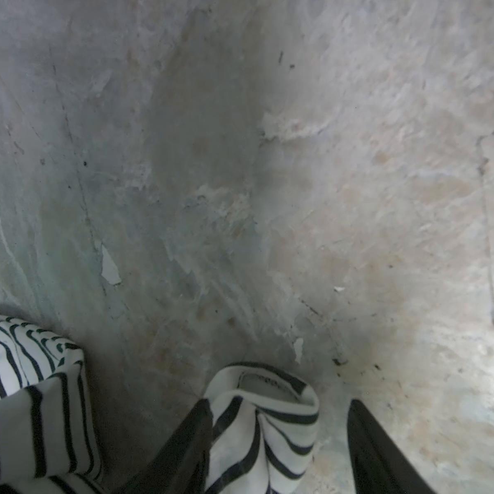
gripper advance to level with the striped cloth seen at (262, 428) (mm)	5
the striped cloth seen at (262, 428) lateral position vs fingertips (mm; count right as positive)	-7
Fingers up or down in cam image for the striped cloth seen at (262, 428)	down
